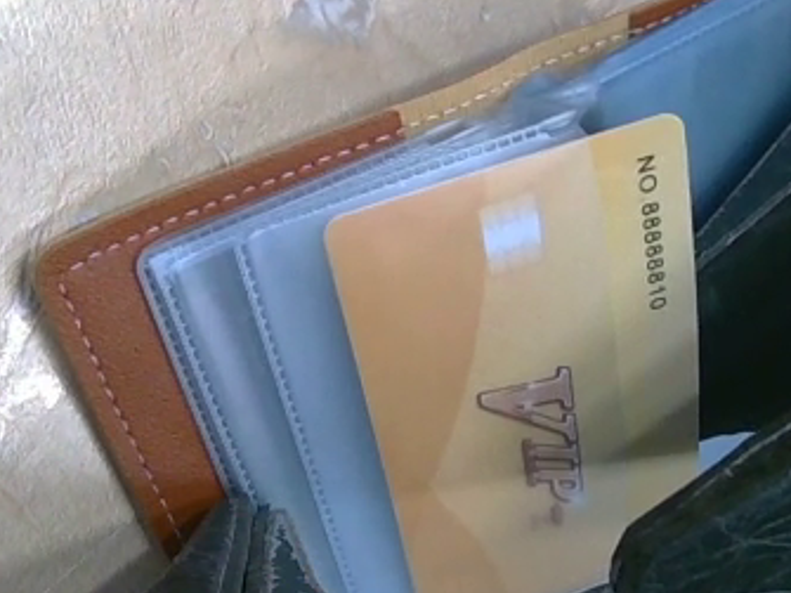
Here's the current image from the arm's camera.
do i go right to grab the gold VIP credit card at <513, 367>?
yes
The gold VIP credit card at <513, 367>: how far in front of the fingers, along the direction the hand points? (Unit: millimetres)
approximately 15 millimetres
